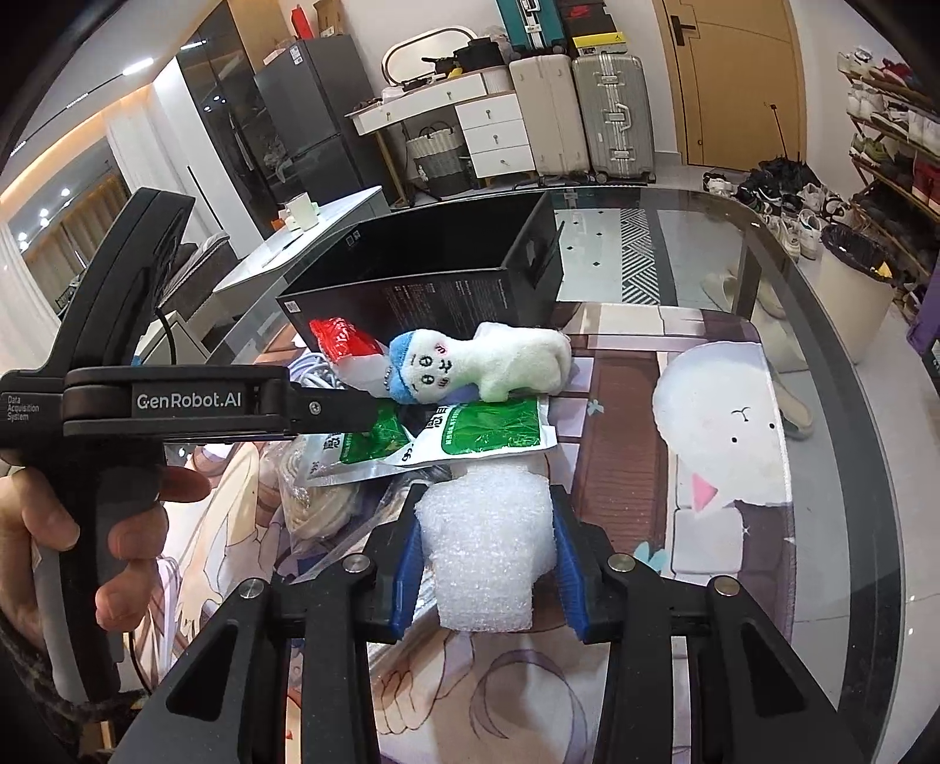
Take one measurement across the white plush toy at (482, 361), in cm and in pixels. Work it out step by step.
Actual size: about 9.1 cm
Edges: (391, 364), (570, 360)
Size in pixels = sqrt((570 - 391)^2 + (364 - 360)^2) = 179 px
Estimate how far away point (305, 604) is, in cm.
6.6
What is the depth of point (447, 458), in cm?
14.8
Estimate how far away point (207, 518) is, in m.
0.195
